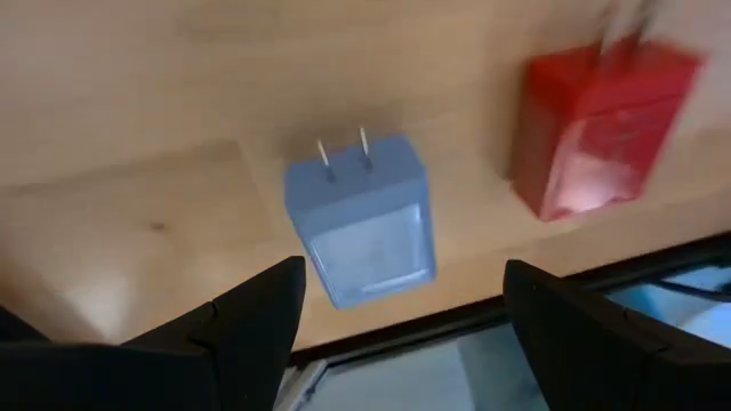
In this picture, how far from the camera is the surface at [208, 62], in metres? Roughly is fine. roughly 0.11 metres
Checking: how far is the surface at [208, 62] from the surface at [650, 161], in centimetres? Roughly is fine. roughly 15 centimetres
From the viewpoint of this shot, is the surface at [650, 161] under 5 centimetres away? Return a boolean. false
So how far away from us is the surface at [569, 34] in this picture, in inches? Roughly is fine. roughly 5 inches
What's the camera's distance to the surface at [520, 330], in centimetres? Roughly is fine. roughly 10 centimetres
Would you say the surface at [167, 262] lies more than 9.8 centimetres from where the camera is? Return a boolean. true
